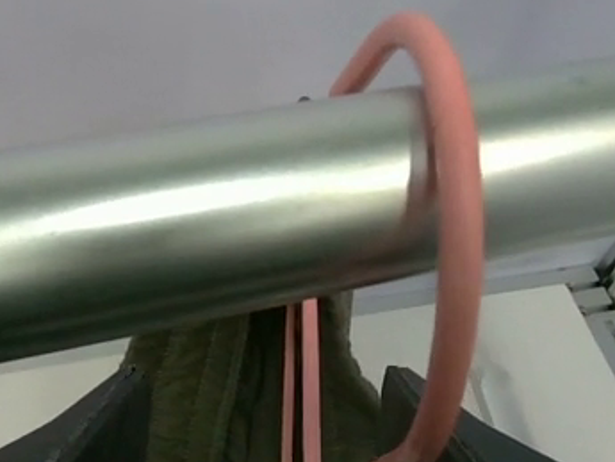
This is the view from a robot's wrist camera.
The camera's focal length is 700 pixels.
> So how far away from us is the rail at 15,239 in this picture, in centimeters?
6cm.
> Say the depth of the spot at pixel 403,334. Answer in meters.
0.67m.
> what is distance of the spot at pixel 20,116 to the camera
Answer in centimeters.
43cm.
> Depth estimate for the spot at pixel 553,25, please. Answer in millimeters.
494mm.
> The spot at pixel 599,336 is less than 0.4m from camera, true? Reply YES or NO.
NO.
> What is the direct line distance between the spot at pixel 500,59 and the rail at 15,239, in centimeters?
49cm.
